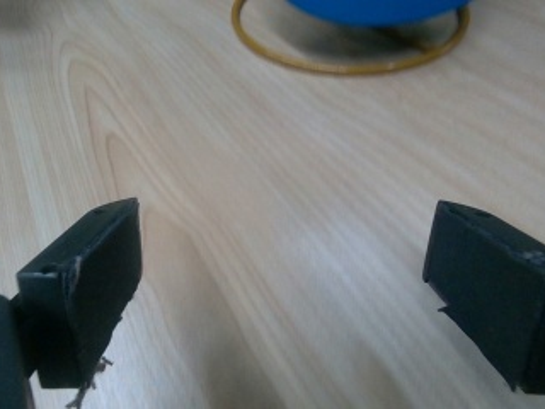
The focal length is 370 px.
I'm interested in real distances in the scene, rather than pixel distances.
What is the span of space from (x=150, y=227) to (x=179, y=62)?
0.13 metres

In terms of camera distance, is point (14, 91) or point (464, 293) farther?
point (14, 91)

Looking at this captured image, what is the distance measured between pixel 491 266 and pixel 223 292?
0.09 metres

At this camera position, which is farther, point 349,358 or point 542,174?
point 542,174

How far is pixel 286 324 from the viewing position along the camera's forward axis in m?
0.13

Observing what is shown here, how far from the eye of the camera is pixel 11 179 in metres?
0.17

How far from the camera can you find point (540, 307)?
66 millimetres

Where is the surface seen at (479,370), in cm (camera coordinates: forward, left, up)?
(12.1, -6.5, -5.3)

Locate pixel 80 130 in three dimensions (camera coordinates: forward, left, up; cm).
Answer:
(19.4, 10.5, 4.0)

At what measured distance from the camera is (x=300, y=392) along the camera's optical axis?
117 mm

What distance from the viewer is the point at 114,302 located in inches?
3.10

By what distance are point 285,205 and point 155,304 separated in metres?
0.07

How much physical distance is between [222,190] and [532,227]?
127 mm

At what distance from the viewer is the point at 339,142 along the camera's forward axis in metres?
0.18

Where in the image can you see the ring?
(349,51)

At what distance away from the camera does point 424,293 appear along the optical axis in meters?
0.14

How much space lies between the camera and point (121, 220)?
3.21 inches

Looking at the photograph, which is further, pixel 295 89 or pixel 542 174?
pixel 295 89
